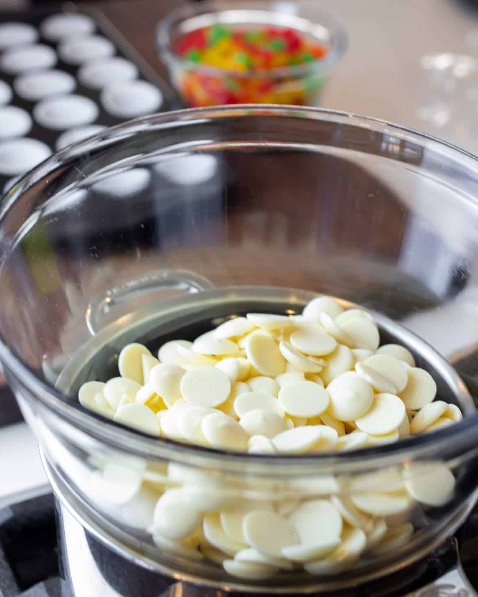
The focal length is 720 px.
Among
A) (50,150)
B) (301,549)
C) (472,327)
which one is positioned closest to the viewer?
(301,549)

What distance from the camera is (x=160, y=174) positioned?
538 millimetres

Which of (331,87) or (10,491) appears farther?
(331,87)

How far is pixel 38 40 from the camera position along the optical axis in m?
1.13

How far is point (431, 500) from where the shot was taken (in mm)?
347

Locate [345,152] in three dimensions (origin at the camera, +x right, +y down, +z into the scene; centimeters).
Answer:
(8, -11, 52)

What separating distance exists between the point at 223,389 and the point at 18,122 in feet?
2.13

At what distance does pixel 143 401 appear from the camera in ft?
1.38

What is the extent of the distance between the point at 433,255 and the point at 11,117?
0.65 metres

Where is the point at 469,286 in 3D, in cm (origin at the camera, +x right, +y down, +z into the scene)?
(16, -1, 49)

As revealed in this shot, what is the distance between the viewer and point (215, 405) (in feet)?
1.35

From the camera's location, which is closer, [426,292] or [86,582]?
[86,582]

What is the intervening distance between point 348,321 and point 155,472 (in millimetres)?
226

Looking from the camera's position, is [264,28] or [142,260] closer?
[142,260]

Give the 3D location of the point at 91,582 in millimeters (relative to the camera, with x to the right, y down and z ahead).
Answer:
(-80, 155, 391)

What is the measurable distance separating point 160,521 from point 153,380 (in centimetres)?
10

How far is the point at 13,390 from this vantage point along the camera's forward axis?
349 mm

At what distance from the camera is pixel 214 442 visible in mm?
372

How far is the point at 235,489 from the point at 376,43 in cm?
103

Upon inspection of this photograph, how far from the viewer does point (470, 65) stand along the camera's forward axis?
1.14 m

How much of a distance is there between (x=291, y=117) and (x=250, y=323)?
15cm

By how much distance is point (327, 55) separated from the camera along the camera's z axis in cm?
101

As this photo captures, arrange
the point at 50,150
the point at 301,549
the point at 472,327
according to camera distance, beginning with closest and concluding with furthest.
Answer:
the point at 301,549 → the point at 472,327 → the point at 50,150
